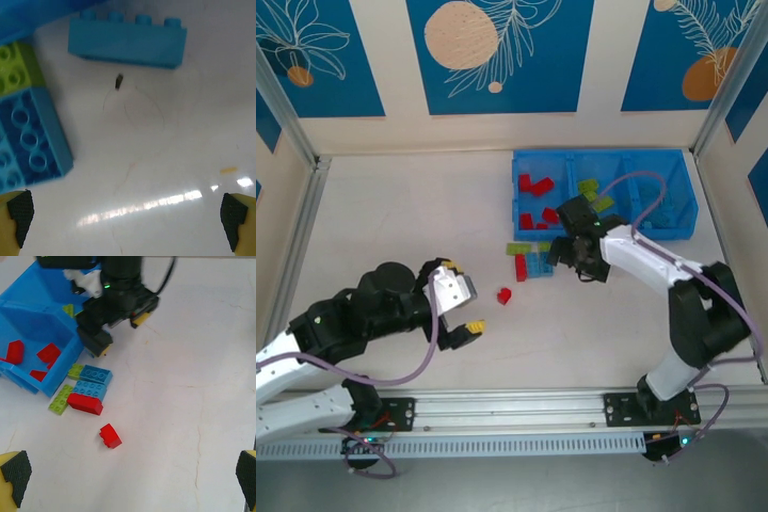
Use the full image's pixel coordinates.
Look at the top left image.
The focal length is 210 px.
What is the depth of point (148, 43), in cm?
11.1
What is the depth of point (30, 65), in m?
0.140
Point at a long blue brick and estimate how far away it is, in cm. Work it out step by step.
Position in the image: (127, 37)
Edges: (69, 32), (184, 45)
Size in the image = √((184 − 69)² + (45 − 32)²) = 116 px
Actual size ≈ 6.3 cm
Distance from the camera = focal length × actual size ÷ size in the image = 210 × 6.3 ÷ 116 = 11.4 cm
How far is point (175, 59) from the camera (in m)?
0.111
